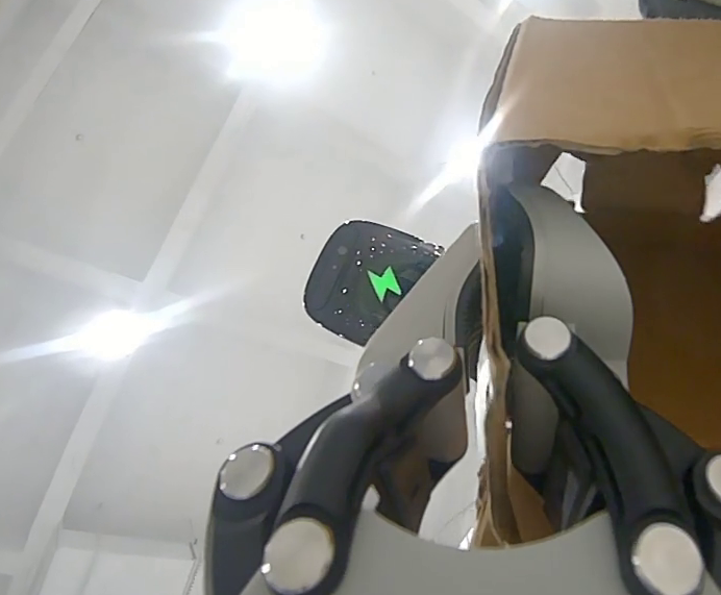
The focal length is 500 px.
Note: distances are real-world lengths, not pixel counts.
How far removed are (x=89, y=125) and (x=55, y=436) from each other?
91.20 inches

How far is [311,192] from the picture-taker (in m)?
4.137

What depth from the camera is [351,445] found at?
0.078m

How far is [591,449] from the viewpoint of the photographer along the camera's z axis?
0.070 meters

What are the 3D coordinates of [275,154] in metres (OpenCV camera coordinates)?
(-0.634, -1.130, 4.039)

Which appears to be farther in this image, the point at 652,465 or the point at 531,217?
the point at 531,217

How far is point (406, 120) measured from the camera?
4.083 meters

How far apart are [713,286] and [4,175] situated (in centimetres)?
453.8

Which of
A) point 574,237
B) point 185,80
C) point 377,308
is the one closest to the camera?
point 574,237

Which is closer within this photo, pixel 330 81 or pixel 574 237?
pixel 574 237

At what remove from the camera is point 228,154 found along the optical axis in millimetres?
3996

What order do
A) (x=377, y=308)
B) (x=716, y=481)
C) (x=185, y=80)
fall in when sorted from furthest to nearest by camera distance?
(x=185, y=80) > (x=377, y=308) > (x=716, y=481)

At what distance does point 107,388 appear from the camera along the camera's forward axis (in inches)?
170.54

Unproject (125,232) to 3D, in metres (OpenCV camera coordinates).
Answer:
(-1.684, -0.488, 4.032)

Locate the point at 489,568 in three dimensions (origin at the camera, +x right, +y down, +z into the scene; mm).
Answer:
(15, 31, 59)

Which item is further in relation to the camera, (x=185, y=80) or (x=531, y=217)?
(x=185, y=80)

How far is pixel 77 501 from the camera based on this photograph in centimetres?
451.6

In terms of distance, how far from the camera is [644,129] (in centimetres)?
7.3

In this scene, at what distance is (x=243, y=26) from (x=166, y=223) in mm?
1601

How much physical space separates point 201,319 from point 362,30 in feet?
8.652

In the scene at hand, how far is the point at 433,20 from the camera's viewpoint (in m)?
3.926

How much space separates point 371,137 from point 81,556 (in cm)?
409.3
